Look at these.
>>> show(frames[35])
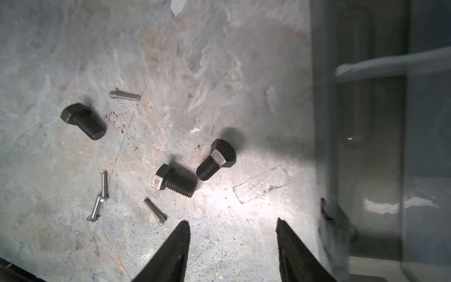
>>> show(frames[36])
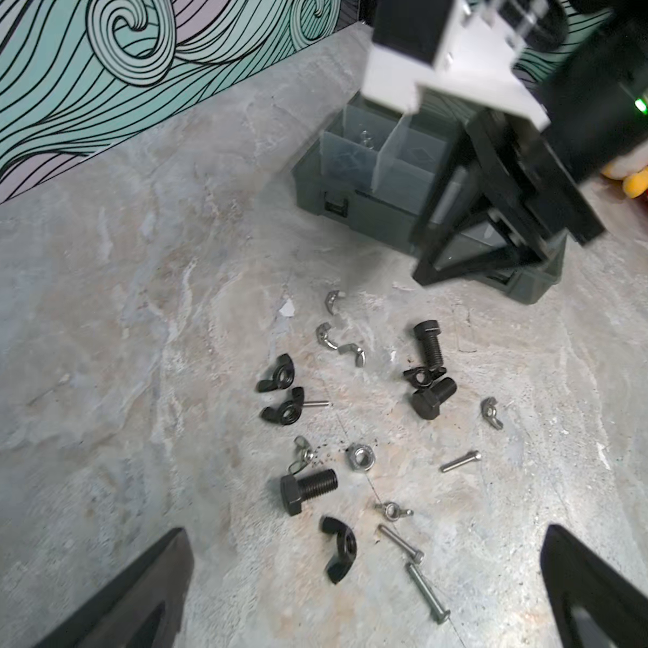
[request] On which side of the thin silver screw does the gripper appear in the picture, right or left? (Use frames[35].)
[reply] Right
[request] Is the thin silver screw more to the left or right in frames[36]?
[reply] Right
